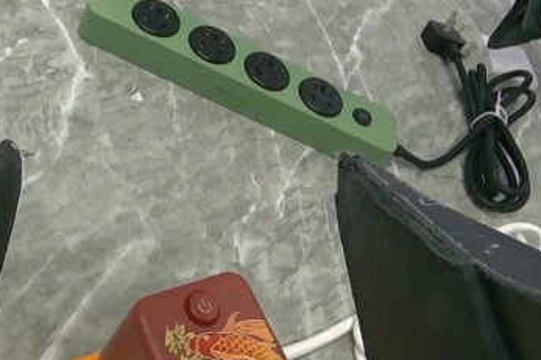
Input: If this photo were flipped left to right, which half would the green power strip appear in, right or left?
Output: Right.
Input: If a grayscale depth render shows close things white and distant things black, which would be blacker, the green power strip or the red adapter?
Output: The green power strip.
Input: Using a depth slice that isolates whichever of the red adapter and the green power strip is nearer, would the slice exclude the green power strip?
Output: Yes.
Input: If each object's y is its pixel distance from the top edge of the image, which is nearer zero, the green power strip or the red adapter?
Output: The green power strip.
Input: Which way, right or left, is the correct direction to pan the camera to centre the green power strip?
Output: Left.
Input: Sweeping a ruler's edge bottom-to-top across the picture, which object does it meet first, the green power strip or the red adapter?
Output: The red adapter.
